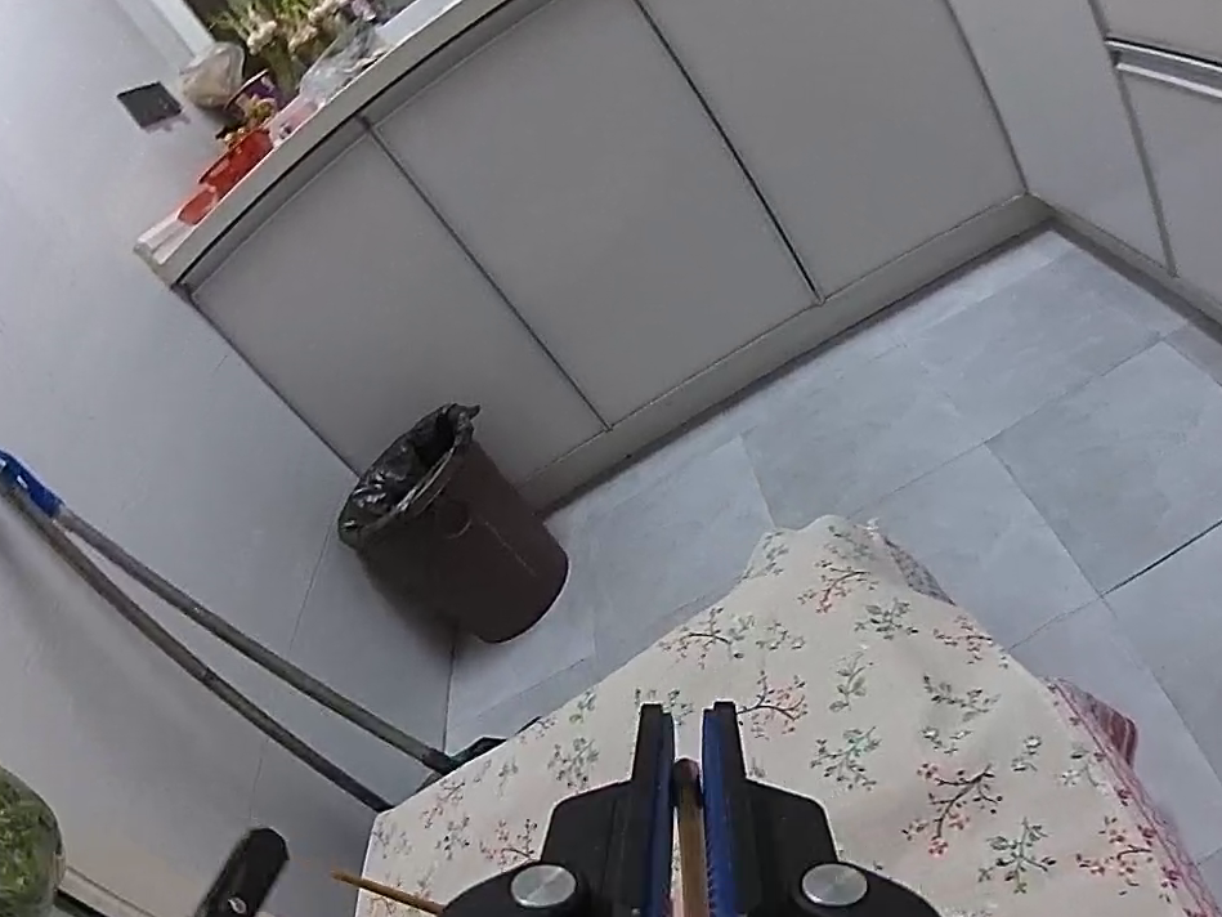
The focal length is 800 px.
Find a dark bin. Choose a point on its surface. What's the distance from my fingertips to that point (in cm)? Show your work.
Where the fingertips would meet: at (694, 755), depth ≈ 12.9 cm
Dark bin: at (433, 519), depth ≈ 106.3 cm
Forward = object depth − fingertip depth = 106.3 − 12.9 = 93.4 cm
Right of the fingertips ≈ -35.4 cm
Down from the fingertips ≈ -6.0 cm
Distance = √(forward² + right² + down²) = √(93.4² + (-35.4)² + (-6.0)²) = 100.1 cm
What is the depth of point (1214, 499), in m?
0.719
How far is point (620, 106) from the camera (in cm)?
98.6
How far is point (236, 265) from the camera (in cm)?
102.1
